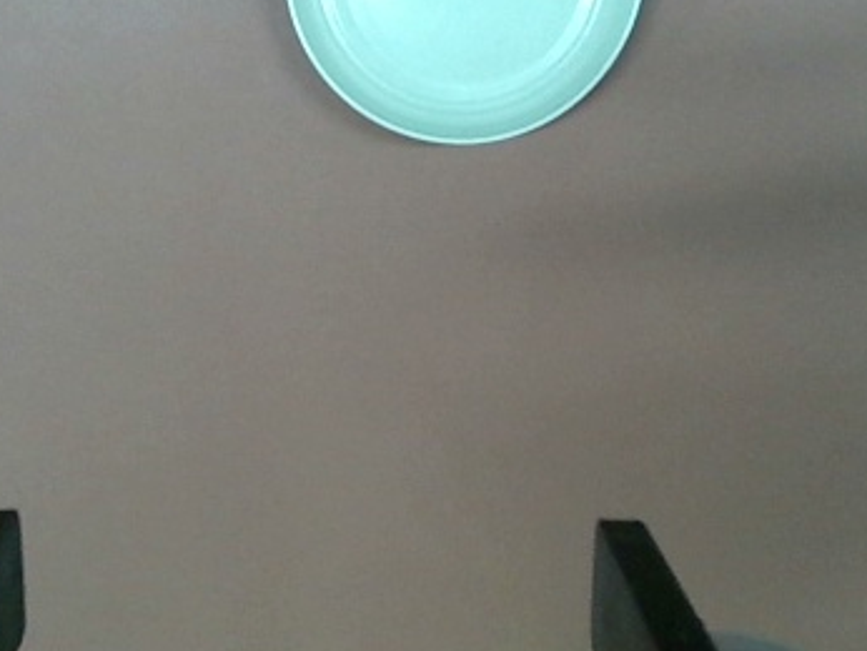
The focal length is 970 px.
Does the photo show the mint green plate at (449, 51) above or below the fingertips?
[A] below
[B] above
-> B
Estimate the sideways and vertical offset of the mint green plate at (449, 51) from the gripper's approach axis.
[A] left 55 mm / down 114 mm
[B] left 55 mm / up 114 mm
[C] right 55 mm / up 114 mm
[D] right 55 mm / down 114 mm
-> C
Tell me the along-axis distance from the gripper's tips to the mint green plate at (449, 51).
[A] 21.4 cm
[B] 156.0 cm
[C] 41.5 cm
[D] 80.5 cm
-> C
